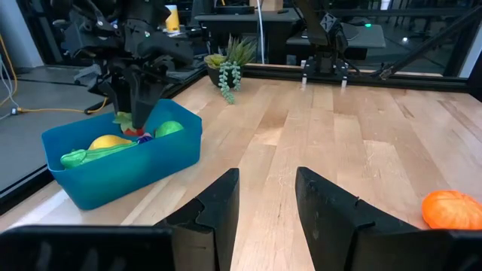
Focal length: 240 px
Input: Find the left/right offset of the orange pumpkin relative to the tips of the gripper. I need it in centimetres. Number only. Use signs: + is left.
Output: -19.5
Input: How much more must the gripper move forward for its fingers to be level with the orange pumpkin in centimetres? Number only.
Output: 10.5
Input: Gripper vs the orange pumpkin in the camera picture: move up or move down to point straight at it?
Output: down
